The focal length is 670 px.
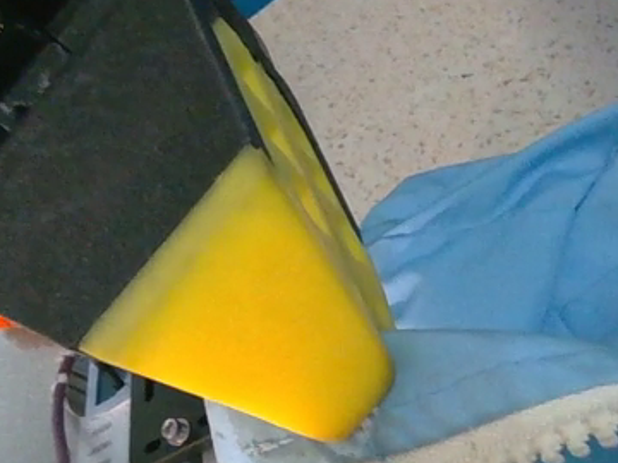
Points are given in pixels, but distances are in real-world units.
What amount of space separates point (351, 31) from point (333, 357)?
0.380m

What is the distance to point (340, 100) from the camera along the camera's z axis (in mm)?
405

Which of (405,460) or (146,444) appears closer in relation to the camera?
(405,460)

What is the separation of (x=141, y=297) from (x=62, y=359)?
0.384 meters

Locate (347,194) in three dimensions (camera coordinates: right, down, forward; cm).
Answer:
(2.0, -1.9, 35.6)

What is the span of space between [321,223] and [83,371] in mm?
361

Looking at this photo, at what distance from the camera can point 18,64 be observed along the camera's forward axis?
0.103m

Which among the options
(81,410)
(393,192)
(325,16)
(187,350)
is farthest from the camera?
(325,16)

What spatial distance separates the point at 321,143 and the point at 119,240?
0.314m

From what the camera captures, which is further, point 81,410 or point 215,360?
point 81,410

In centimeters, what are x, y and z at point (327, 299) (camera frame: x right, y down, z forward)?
(0.2, 0.9, 8.5)

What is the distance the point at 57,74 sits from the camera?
9.3 centimetres

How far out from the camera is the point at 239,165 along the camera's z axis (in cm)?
8.2

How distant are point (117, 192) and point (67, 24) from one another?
0.100 feet

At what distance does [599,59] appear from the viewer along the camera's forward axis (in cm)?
30.5

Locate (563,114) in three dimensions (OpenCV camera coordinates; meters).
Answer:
(0.113, -0.052, 0.300)

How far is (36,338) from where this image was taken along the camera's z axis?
0.469 meters

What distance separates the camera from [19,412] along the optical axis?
0.433m

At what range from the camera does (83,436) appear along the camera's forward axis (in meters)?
0.381

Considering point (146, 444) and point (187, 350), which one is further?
point (146, 444)

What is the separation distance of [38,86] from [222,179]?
36 mm

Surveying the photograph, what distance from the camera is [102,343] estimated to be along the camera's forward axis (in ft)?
0.273

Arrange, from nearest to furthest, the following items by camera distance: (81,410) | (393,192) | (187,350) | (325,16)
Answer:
(187,350) < (393,192) < (81,410) < (325,16)
